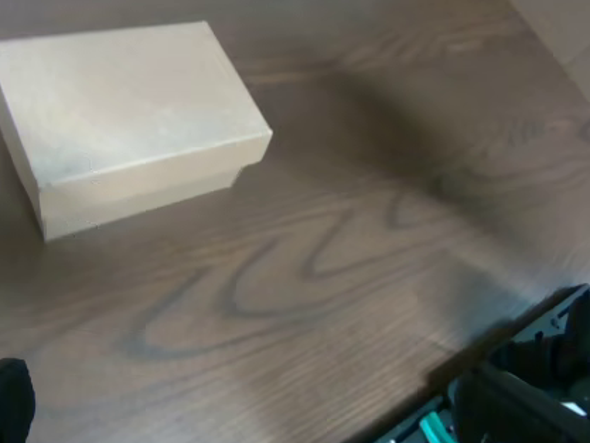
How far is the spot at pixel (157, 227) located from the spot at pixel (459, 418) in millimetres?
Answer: 371
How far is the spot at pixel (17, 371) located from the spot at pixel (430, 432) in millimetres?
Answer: 429
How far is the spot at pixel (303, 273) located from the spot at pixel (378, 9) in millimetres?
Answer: 482
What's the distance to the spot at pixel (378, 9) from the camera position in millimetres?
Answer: 740
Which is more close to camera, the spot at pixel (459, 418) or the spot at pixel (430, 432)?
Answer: spot at pixel (459, 418)
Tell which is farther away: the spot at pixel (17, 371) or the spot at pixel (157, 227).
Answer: spot at pixel (157, 227)
